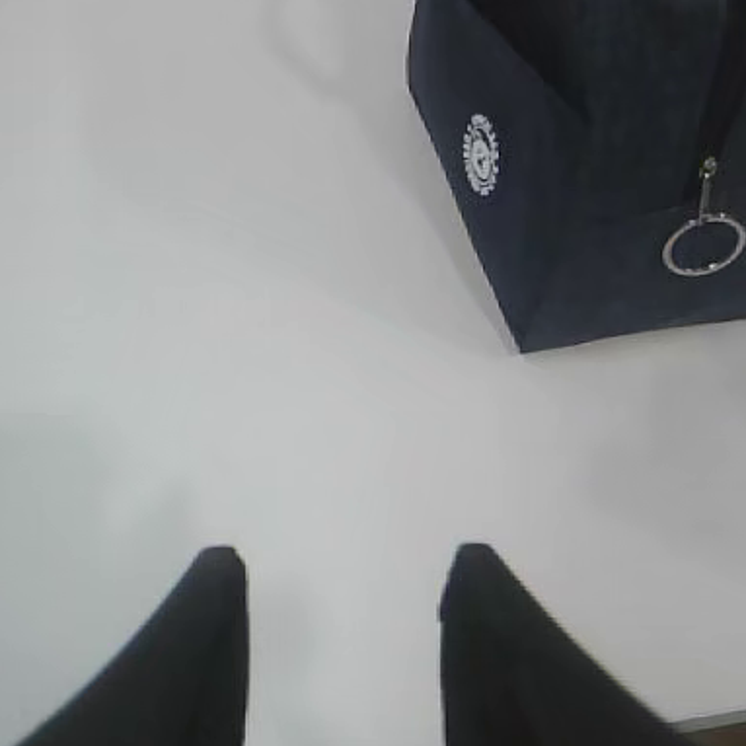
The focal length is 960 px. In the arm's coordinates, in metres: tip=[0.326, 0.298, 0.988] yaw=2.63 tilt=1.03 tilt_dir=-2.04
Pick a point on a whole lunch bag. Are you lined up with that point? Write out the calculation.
Whole lunch bag: pixel (626, 86)
Spot straight below the gripper: below the picture
Error right in the picture ≈ 0.090 m
Error up in the picture ≈ 0.225 m
Picture right, in the arm's axes = (cos(yaw), sin(yaw)) = (cos(2.63), sin(2.63)) = (-0.872, 0.490)
Picture up, in the arm's axes = (-sin(yaw), cos(yaw)) = (-0.490, -0.872)
Move = error right × picture right + error up × picture up = 0.090 × (-0.872, 0.490) + 0.225 × (-0.490, -0.872) = (-0.189, -0.152) m
Goal = tip + move = (0.326, 0.298) + (-0.189, -0.152) = (0.137, 0.146) m
Distance to move = √((-0.189)² + (-0.152)²) = 0.243 m
Lined up (within 0.02 m)? 0.243 ≥ 0.02, so no
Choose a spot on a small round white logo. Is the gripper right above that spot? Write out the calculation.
Small round white logo: pixel (478, 139)
Spot straight below the gripper: below the picture
Error right in the picture ≈ 0.049 m
Error up in the picture ≈ 0.286 m
Picture right, in the arm's axes = (cos(yaw), sin(yaw)) = (cos(2.63), sin(2.63)) = (-0.872, 0.490)
Picture up, in the arm's axes = (-sin(yaw), cos(yaw)) = (-0.490, -0.872)
Move = error right × picture right + error up × picture up = 0.049 × (-0.872, 0.490) + 0.286 × (-0.490, -0.872) = (-0.183, -0.225) m
Goal = tip + move = (0.326, 0.298) + (-0.183, -0.225) = (0.143, 0.073) m
Distance to move = √((-0.183)² + (-0.225)²) = 0.290 m
Lined up (within 0.02 m)? 0.290 ≥ 0.02, so no
